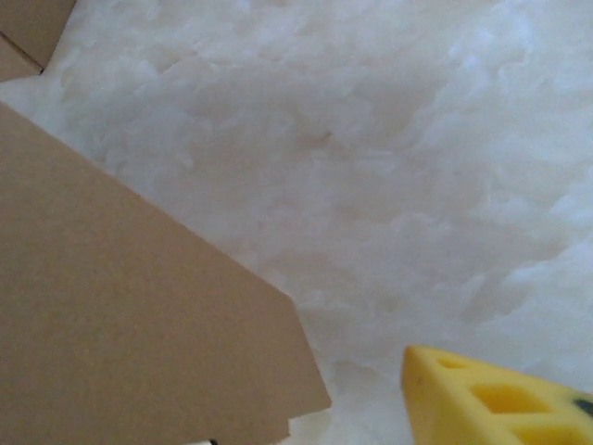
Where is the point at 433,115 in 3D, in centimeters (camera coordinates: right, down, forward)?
(7.0, -5.7, 18.6)

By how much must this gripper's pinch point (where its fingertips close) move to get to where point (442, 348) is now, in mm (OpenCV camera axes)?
(58, 14, 53)

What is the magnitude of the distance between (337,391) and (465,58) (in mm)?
179

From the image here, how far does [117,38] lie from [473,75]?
0.27 metres

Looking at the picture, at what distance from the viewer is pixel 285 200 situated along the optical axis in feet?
0.63

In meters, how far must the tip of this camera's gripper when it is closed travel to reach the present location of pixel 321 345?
0.07

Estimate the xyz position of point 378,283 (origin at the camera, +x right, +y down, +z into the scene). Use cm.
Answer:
(3.7, 2.5, 16.3)

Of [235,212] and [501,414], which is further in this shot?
[235,212]

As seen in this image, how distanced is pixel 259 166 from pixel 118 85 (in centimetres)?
14.8

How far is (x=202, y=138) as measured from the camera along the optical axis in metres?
0.23

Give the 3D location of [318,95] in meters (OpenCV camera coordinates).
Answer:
(0.013, -0.076, 0.212)

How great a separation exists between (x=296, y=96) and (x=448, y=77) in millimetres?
85

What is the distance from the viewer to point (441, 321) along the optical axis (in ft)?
0.49

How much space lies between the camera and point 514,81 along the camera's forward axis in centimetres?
18.0

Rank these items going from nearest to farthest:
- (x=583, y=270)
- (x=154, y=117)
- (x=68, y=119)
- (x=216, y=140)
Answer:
(x=583, y=270) < (x=216, y=140) < (x=154, y=117) < (x=68, y=119)

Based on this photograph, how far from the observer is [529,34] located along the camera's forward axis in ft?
0.61

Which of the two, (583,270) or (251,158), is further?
(251,158)

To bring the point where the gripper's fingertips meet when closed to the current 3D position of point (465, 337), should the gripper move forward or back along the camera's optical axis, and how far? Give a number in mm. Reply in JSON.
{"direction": "forward", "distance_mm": 52}

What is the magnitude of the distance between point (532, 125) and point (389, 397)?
5.47 inches

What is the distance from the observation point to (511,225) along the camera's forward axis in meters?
0.16

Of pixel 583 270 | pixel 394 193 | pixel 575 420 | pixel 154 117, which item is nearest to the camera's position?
pixel 575 420

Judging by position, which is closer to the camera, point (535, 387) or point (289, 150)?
point (535, 387)

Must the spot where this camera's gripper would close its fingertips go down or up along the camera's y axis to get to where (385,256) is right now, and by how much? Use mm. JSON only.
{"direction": "up", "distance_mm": 22}

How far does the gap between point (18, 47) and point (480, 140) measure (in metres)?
0.34

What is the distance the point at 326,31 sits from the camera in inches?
8.99

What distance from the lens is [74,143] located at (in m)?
0.26

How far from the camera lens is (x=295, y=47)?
23.1cm
